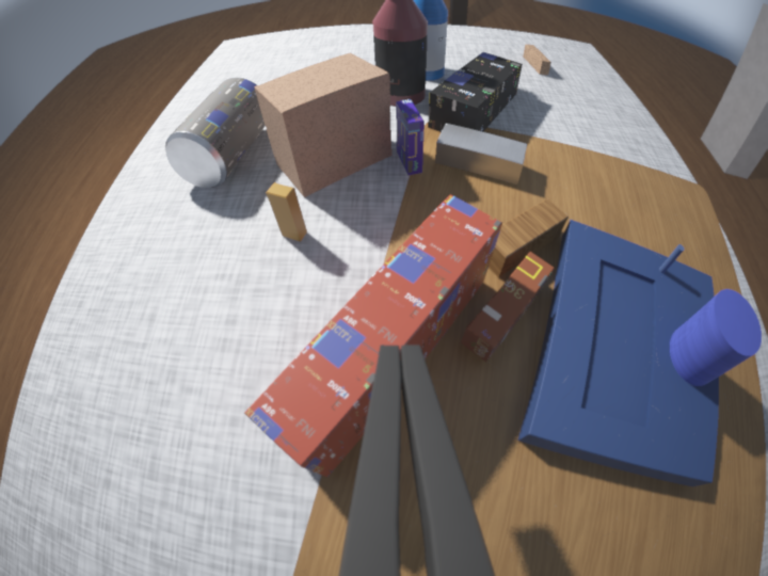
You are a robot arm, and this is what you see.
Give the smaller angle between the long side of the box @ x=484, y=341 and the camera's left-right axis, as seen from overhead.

~47 deg

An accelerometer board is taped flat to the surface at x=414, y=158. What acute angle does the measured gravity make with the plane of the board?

~0 deg

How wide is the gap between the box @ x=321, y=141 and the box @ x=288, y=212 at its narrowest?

~35mm

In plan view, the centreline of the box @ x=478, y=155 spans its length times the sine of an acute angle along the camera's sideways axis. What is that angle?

~65 deg

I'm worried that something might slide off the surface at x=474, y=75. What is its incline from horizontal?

~0 deg

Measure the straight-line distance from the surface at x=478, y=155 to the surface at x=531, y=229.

~99mm

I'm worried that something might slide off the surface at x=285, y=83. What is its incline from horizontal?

~0 deg

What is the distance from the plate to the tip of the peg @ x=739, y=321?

~55mm

